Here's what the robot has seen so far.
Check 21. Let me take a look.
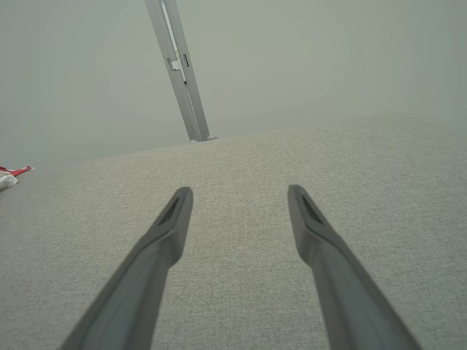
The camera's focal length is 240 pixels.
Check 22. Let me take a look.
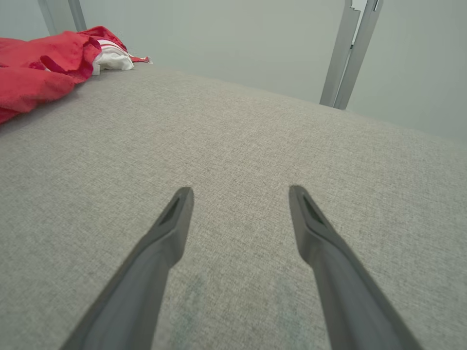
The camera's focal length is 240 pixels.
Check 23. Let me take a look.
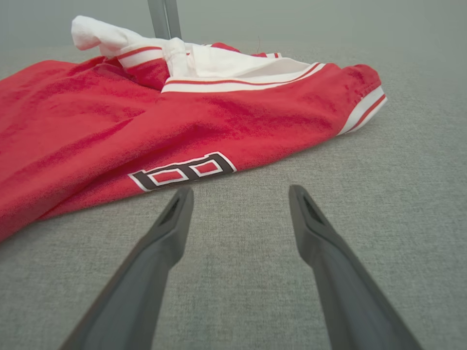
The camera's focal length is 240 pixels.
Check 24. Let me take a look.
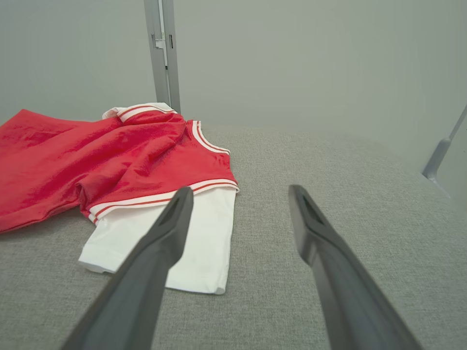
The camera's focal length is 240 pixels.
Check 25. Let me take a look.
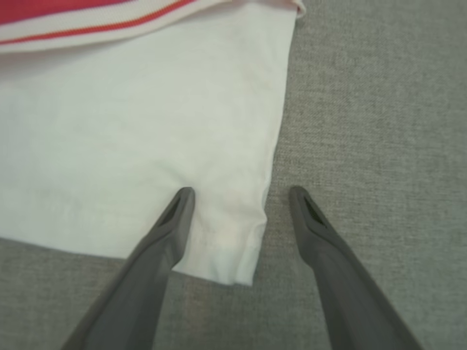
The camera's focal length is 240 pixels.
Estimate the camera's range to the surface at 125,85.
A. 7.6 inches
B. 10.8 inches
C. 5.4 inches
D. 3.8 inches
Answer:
D
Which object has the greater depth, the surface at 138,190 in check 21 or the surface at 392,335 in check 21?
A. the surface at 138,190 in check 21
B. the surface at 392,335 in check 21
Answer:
A
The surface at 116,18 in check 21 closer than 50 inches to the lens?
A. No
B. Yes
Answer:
B
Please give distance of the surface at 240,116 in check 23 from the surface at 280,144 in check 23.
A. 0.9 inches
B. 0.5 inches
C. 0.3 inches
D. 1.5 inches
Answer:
D
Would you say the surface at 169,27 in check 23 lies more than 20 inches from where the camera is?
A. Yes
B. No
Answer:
A
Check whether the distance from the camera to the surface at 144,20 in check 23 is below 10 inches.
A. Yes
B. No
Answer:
B
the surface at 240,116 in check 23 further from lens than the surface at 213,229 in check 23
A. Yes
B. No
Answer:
A
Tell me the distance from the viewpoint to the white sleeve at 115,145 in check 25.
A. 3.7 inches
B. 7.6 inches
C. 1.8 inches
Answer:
A
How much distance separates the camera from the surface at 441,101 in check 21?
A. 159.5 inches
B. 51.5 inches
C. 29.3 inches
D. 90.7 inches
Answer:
C
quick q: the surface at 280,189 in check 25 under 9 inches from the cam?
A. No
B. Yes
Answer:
B
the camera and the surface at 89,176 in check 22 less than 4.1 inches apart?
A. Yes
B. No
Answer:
B
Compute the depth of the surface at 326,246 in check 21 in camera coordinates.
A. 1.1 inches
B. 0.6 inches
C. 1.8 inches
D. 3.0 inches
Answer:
D
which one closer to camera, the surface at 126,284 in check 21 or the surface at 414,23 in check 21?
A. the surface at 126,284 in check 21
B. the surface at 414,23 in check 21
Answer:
A
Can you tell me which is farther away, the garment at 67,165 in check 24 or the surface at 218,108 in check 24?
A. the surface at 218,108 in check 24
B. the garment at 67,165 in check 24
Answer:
A
